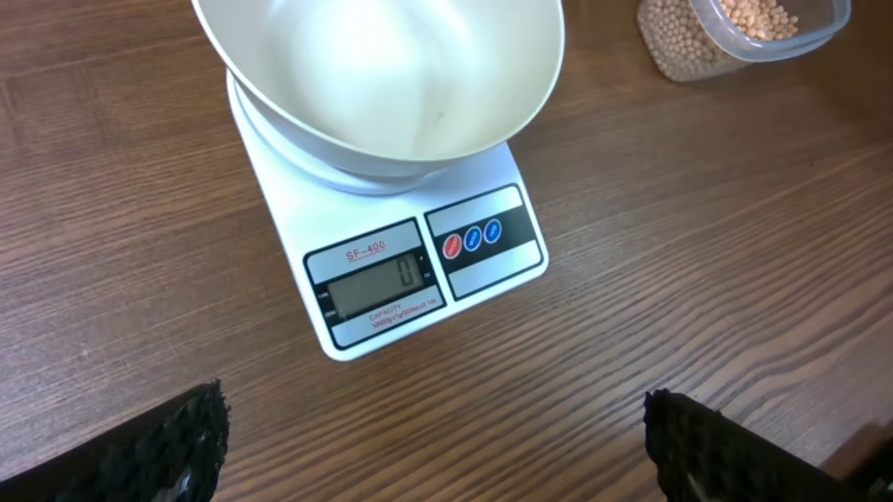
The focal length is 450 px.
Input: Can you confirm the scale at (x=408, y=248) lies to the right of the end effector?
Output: no
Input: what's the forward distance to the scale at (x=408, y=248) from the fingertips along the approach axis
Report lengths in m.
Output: 0.165 m
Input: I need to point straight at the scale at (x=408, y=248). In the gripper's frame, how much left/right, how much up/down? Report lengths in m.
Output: left: 0.022 m, then down: 0.041 m
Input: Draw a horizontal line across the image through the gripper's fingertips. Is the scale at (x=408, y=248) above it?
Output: yes
